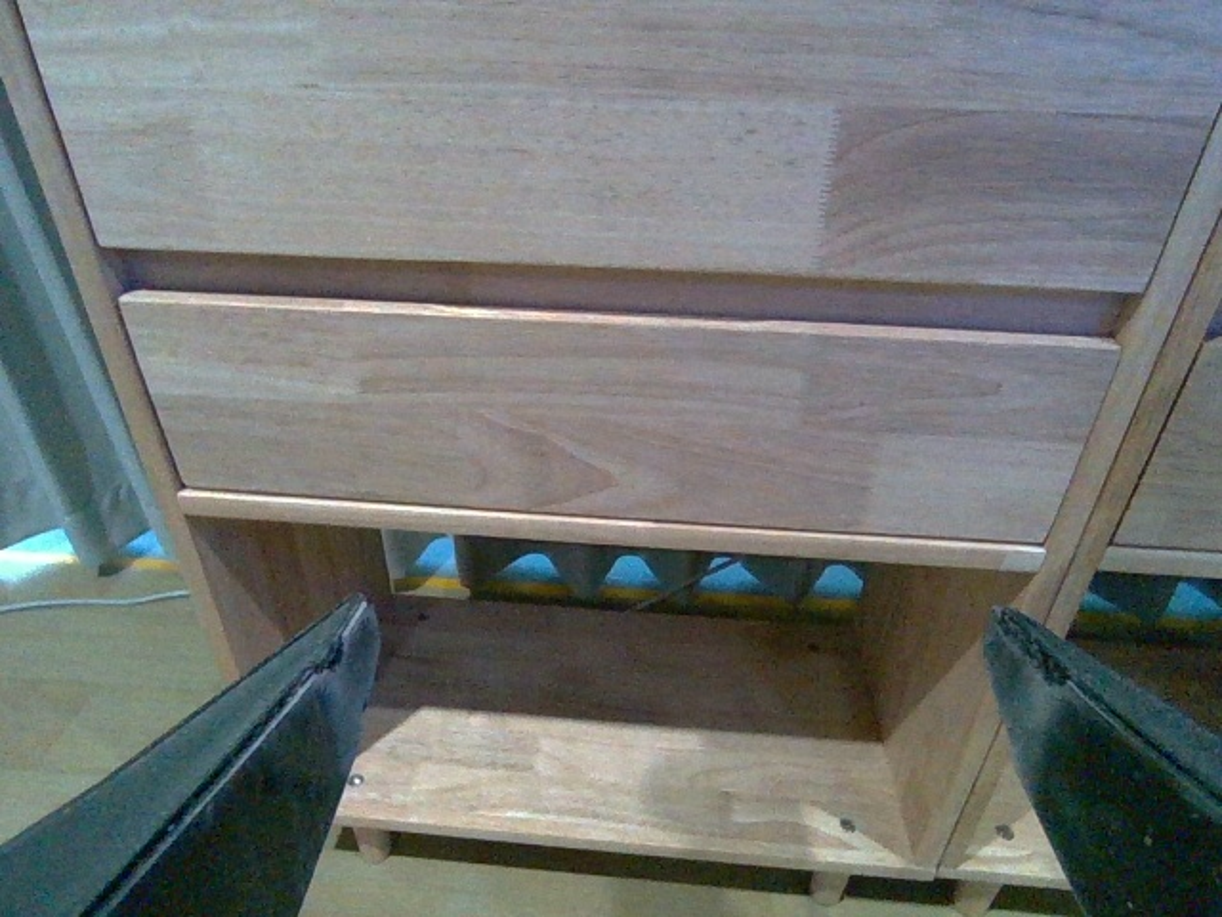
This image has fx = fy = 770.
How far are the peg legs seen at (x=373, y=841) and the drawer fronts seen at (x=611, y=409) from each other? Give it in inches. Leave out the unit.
21.8
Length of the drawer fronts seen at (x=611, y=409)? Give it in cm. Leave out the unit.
53.8
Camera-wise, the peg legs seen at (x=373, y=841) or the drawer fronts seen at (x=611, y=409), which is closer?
drawer fronts
